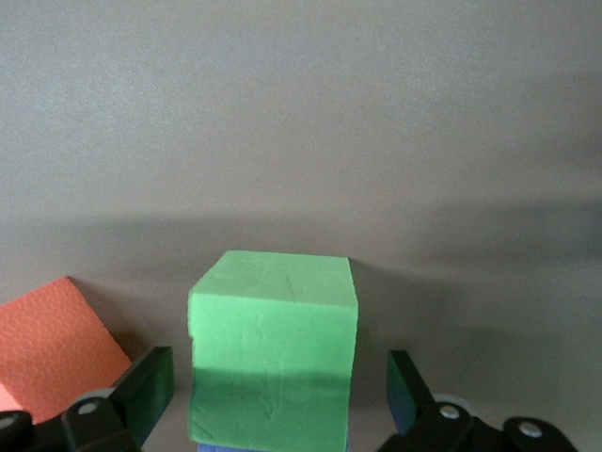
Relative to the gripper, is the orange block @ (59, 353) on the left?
Yes.
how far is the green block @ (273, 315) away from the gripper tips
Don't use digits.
Six centimetres.
